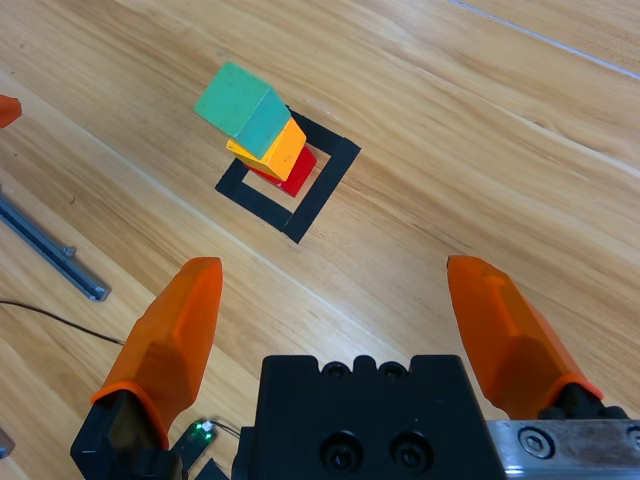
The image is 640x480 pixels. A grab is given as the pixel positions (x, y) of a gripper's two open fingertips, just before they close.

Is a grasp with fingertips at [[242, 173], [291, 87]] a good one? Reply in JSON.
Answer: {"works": true}

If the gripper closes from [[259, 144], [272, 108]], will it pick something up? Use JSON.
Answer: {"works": false, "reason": "too_narrow"}

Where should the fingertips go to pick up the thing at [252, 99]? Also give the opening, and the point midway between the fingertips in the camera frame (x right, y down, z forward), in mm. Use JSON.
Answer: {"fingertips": [[211, 165], [282, 68]], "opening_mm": 85, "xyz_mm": [-52, -93, 277]}

